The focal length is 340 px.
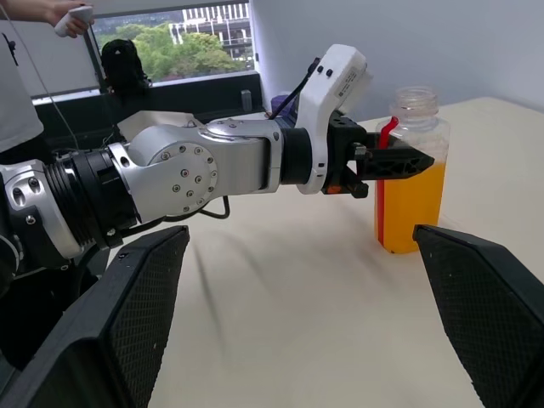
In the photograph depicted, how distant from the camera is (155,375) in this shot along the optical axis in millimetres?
74

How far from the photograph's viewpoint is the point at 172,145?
219 mm

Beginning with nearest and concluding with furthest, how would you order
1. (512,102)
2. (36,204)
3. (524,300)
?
(524,300) < (36,204) < (512,102)

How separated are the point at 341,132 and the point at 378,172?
0.159ft

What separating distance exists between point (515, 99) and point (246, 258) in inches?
27.72

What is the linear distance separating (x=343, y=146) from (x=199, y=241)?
21.4 centimetres

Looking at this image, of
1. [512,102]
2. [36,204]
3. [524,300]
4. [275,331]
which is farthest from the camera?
[512,102]

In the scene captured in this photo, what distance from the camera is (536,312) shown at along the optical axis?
2.32 inches

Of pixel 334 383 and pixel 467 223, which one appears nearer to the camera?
pixel 334 383

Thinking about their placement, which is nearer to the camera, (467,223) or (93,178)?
(93,178)

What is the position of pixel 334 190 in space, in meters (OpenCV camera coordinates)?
(0.063, -0.011, 0.302)

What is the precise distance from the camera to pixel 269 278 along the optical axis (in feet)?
1.110

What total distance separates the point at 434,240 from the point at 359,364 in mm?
195

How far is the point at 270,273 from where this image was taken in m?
0.344

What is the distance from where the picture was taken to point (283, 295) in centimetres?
31.8

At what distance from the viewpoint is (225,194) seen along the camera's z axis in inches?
10.29

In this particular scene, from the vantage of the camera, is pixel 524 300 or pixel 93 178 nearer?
pixel 524 300

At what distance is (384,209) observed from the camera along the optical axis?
1.087 feet

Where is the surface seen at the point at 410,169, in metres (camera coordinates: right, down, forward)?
(0.125, -0.029, 0.283)

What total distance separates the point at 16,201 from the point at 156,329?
0.575ft

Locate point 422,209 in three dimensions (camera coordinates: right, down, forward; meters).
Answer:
(0.152, 0.006, 0.318)

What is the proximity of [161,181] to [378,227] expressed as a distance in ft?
0.777

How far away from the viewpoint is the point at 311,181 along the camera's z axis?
277 millimetres
